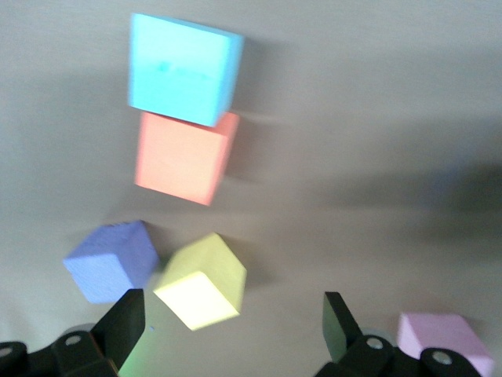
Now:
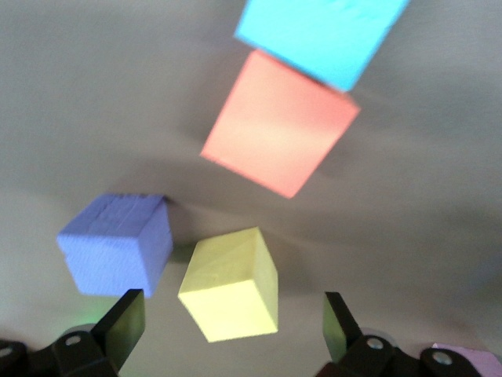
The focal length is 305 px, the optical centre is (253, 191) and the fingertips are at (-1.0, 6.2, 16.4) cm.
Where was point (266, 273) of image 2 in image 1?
[224, 268]
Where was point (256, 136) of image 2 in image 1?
[167, 166]
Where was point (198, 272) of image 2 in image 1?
[168, 274]
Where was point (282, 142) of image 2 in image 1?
[185, 167]
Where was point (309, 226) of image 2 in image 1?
[255, 225]
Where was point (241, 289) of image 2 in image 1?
[196, 281]
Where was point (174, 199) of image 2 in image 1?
[149, 222]
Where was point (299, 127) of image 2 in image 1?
[191, 155]
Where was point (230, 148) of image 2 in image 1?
[153, 178]
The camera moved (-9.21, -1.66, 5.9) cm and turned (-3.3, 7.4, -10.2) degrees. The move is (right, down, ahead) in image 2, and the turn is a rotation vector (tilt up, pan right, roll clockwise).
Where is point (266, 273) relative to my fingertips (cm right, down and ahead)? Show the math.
In image 1: (224, 268)
Lens distortion: small
Without the rotation = (224, 268) rotated by (3.3, -7.4, 10.2) degrees = (172, 241)
Parallax in x = 172 − 266 = -94 px
Pixels from centre = 172 − 253 = -81 px
Depth = (focal length × move right − pixels from centre × move ahead) / parallax = (305 × (-9.21) − (-81) × 5.9) / (-94) = (-2809.05 − (-477.9)) / (-94) = -2331.15 / (-94) = 24.8 cm
Right of the camera = (x − centre x) × depth / focal length = (266 − 253) × 24.8 / 305 = 1.1 cm
Down from the camera = (y − centre y) × depth / focal length = (273 − 191) × 24.8 / 305 = 6.7 cm
From the fingertips = (right, down, depth) − fingertips = (1.1, 6.7, 24.8) − (-1.0, 6.2, 16.4) = (2.1, 0.5, 8.4) cm
Would the fingertips close on that exact spot? no
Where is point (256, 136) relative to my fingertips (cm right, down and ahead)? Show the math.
In image 1: (167, 166)
Lens distortion: small
Without the rotation = (167, 166) rotated by (3.3, -7.4, 10.2) degrees = (130, 127)
Parallax in x = 130 − 256 = -126 px
Pixels from centre = 130 − 253 = -123 px
Depth = (focal length × move right − pixels from centre × move ahead) / parallax = (305 × (-9.21) − (-123) × 5.9) / (-126) = (-2809.05 − (-725.7)) / (-126) = -2083.35 / (-126) = 16.5 cm
Right of the camera = (x − centre x) × depth / focal length = (256 − 253) × 16.5 / 305 = 0.2 cm
Down from the camera = (y − centre y) × depth / focal length = (136 − 191) × 16.5 / 305 = -3.0 cm
From the fingertips = (right, down, depth) − fingertips = (0.2, -3.0, 16.5) − (-1.0, 6.2, 16.4) = (1.2, -9.2, 0.1) cm
Would the fingertips close on that exact spot? no
